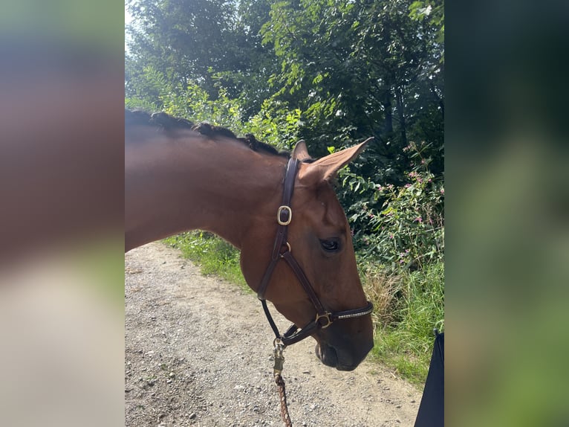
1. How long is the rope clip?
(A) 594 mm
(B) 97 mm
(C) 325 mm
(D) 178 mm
(B)
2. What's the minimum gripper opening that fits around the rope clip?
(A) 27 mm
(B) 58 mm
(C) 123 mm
(A)
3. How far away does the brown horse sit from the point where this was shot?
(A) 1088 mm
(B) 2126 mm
(A)
